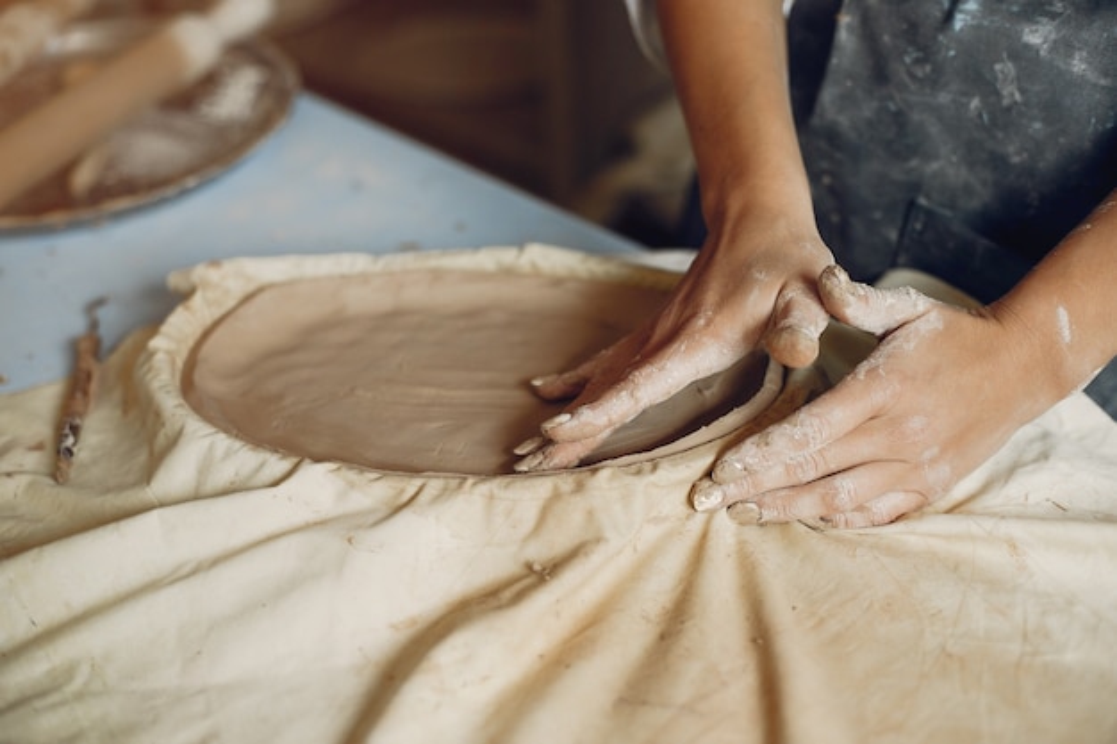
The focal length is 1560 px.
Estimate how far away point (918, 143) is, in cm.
88.9
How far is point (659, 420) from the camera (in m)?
0.784
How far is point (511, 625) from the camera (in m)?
0.692
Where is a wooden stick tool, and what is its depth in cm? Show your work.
Pixel: (79, 395)
Edges: (59, 482), (100, 298)
Size in pixels = √((100 − 59)² + (482 − 298)²) = 189 px
Real size ≈ 10.5 cm
Depth = focal length × real size ÷ size in pixels = 1560 × 10.5 ÷ 189 = 86.7 cm
